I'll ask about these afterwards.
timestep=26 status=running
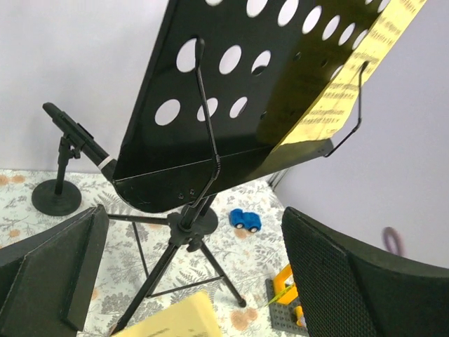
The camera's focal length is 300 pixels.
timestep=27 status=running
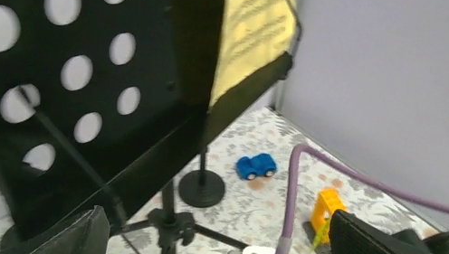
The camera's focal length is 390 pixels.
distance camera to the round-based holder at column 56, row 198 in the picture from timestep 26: 0.69 meters.
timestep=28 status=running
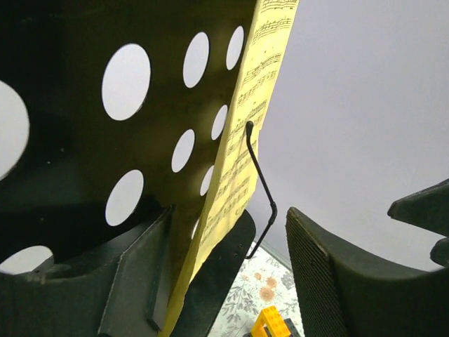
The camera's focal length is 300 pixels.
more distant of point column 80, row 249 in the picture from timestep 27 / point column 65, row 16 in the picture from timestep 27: Point column 65, row 16 in the picture from timestep 27.
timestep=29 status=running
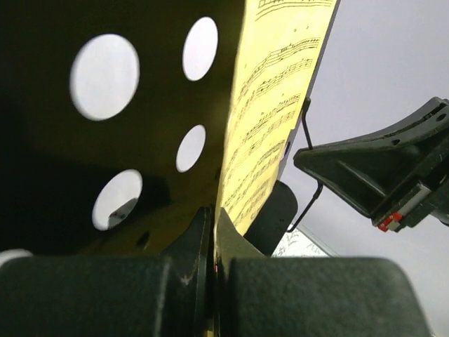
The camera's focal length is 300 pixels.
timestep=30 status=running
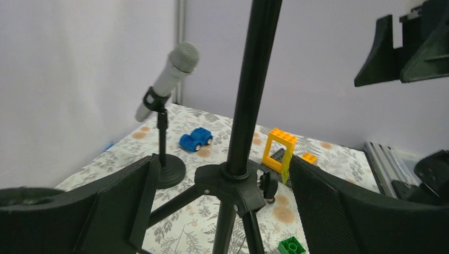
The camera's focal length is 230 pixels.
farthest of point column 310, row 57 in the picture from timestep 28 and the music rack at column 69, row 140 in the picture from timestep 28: Point column 310, row 57 in the picture from timestep 28.
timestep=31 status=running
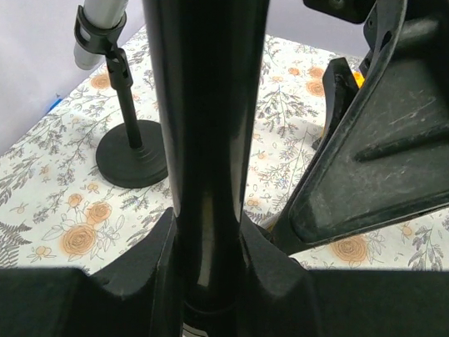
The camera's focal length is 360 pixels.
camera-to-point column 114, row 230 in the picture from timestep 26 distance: 0.71 meters.
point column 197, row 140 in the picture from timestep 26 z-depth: 0.27 meters.
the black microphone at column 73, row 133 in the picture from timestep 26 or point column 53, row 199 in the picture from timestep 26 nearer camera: The black microphone at column 73, row 133 in the picture from timestep 26.
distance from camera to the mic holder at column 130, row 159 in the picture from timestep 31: 0.47 meters.
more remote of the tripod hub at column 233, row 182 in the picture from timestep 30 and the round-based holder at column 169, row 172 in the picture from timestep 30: The round-based holder.
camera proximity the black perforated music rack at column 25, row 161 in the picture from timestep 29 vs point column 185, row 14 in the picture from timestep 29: The black perforated music rack at column 25, row 161 in the picture from timestep 29.
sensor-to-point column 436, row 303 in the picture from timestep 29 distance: 0.73 meters.
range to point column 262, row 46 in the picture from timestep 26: 0.24 meters.
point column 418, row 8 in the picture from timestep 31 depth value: 0.14 meters.
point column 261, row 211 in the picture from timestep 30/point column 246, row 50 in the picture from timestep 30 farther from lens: Point column 261, row 211 in the picture from timestep 30.
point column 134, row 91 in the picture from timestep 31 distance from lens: 0.58 meters.
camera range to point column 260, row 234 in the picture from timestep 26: 0.94 meters.
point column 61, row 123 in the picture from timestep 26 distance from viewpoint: 0.58 meters.
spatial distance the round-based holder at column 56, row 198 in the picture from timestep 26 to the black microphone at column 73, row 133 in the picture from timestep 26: 0.20 meters.
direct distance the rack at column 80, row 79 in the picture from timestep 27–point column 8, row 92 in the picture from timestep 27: 0.05 meters.
